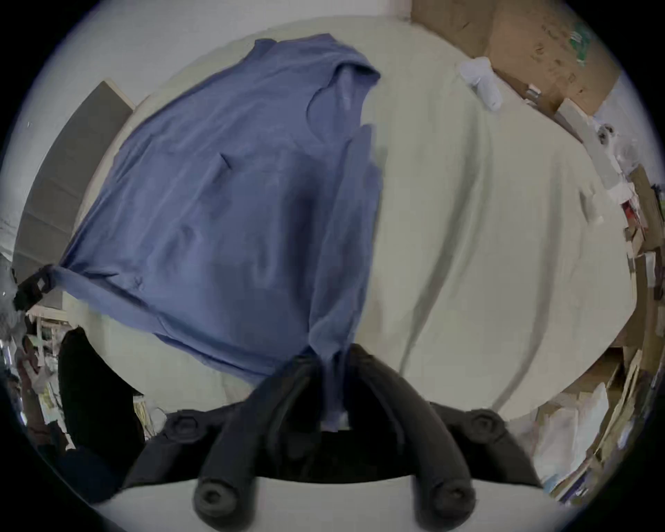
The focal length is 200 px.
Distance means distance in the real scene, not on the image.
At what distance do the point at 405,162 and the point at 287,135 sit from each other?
0.101 m

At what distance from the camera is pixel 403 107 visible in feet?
0.502

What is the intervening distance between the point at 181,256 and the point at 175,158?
0.412ft

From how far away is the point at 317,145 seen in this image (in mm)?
138

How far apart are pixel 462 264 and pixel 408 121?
0.473ft

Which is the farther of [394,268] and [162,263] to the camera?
[162,263]

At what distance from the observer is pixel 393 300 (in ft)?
0.409

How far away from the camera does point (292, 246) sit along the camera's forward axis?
134 mm

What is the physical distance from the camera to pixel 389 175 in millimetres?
138

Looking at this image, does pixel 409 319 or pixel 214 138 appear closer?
pixel 409 319

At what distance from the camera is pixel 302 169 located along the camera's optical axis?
137 mm

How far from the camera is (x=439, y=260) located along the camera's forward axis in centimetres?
12.4

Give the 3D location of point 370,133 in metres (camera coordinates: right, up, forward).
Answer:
(0.034, 0.118, 0.147)

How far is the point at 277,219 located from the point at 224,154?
0.305ft

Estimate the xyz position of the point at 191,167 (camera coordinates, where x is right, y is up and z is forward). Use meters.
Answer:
(-0.144, 0.101, 0.151)

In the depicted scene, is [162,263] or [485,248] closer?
[485,248]

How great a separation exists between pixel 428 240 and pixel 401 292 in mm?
41

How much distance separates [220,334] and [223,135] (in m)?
0.185

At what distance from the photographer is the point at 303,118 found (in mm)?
141

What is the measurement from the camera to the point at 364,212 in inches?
5.10

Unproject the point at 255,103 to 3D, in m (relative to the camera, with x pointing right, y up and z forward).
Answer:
(-0.079, 0.168, 0.147)
